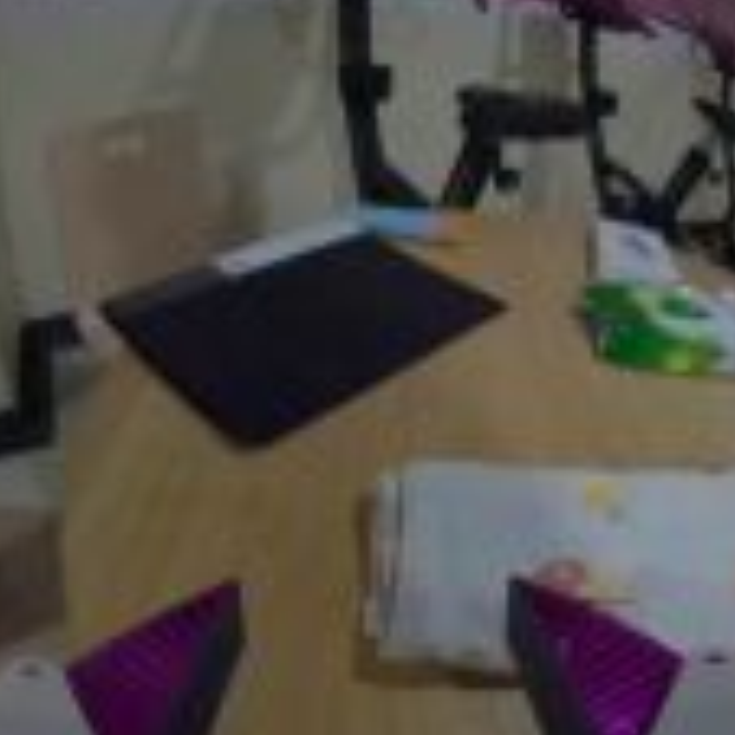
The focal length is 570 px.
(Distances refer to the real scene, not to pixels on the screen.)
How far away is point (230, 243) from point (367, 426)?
1785 millimetres

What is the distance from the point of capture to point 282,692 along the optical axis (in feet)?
0.768

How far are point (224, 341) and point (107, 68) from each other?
1533mm

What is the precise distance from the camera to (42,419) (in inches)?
57.44

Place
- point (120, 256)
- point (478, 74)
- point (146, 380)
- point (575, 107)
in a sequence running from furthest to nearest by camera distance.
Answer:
1. point (478, 74)
2. point (120, 256)
3. point (575, 107)
4. point (146, 380)

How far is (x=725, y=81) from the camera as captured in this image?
2.509 m

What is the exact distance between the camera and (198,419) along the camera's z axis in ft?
1.285

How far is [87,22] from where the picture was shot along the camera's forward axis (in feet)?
4.412

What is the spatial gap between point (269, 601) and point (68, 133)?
3.514 ft

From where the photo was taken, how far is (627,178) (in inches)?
79.42

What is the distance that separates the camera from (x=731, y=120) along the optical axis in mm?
1514

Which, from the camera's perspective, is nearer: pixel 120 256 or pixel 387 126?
pixel 120 256

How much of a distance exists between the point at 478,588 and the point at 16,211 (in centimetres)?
188.7

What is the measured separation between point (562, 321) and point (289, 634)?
16.30 inches

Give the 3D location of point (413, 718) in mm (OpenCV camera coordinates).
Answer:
(20, 162, 226)

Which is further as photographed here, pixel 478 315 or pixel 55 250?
pixel 55 250

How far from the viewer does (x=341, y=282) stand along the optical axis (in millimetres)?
561

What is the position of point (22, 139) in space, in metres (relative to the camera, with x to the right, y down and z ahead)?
(-1.095, -0.724, 1.453)

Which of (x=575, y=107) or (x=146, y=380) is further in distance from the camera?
(x=575, y=107)

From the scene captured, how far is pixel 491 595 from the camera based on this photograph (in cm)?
27.1

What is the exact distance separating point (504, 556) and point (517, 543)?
13 millimetres

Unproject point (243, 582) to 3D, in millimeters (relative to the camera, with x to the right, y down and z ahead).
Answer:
(-66, 114, 285)

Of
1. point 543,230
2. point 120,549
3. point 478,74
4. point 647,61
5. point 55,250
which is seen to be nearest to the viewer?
point 120,549
